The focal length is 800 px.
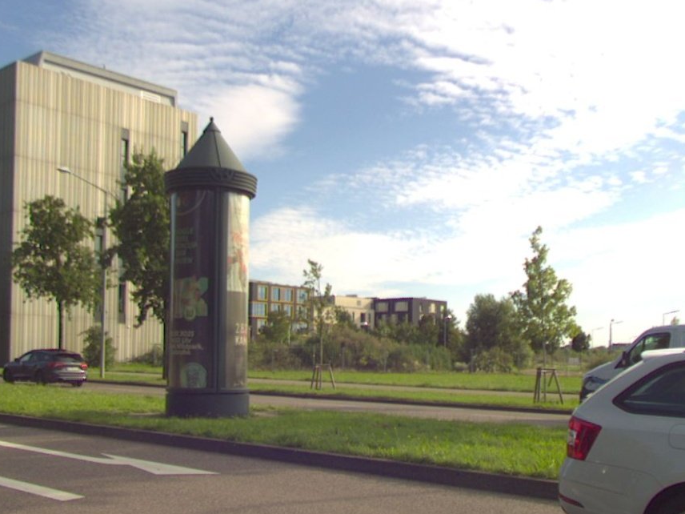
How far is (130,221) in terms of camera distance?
1434 inches

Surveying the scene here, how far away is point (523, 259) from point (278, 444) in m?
15.8

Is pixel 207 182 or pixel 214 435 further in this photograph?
pixel 207 182

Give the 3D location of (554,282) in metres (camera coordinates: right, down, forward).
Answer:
(6.44, 0.78, 24.36)

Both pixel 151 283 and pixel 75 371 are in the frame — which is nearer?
pixel 75 371

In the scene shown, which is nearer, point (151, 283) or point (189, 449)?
point (189, 449)

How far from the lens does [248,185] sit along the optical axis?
47.9 ft

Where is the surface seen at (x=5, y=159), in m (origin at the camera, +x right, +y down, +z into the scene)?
(-26.82, -7.41, 64.09)

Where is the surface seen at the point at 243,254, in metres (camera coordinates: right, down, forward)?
(-1.80, -0.03, 14.55)

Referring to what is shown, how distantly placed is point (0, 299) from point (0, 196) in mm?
8009

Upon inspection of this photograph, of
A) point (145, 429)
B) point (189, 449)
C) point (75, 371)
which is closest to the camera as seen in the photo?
point (189, 449)

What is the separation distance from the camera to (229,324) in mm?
14056

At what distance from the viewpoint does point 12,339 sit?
6159 cm

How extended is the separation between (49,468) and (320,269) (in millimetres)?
21657

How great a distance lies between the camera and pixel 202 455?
10282 mm

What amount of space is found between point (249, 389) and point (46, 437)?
3.57 meters

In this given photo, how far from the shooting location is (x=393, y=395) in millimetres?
29812

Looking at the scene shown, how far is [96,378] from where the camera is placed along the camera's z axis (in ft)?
99.5

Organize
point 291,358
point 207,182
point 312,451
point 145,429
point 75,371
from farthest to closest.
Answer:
point 291,358
point 75,371
point 207,182
point 145,429
point 312,451

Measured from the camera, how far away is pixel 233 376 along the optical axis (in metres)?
14.0

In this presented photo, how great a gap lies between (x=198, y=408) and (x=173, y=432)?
2.14 m

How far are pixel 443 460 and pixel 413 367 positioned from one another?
56.7 meters

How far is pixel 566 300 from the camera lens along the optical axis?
24248 millimetres
